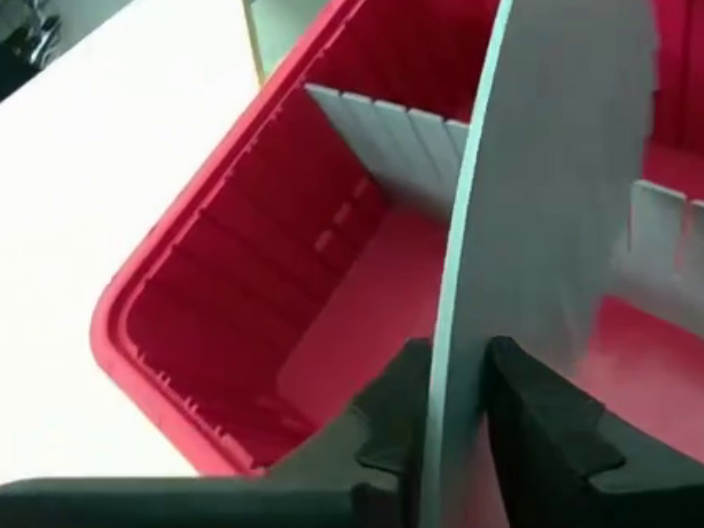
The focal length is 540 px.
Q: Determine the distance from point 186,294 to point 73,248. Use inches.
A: Close to 19.2 in.
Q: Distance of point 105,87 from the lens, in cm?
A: Maybe 98.9 cm.
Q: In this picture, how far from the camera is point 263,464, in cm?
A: Somewhere near 31.2 cm.
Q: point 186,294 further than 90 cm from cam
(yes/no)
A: no
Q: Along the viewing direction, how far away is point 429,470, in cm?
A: Looks like 8.0 cm.
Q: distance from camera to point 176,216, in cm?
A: Approximately 41.6 cm.
